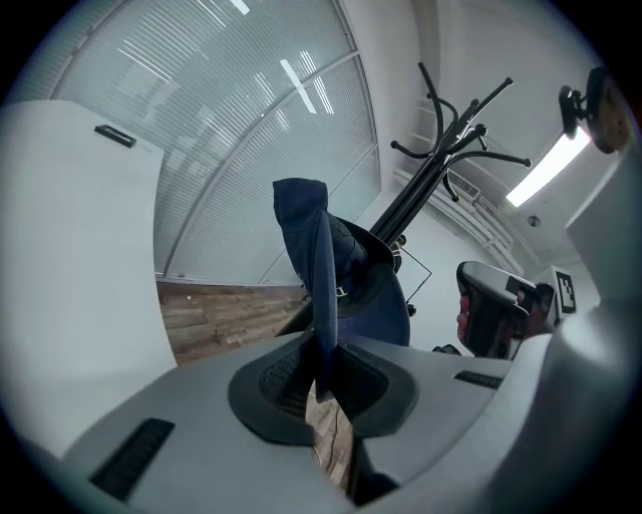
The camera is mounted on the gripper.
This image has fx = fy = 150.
Q1. Tell me the distance between the camera and the spot at <334, 348>. [m]
A1. About 0.09m.

Q2. Depth of the spot at <261, 318> from the viewer? [m]
A2. About 1.46m.

Q3. Kindly provide the distance between the spot at <436, 142> and the spot at <420, 320>. [m]
A3. About 2.51m.

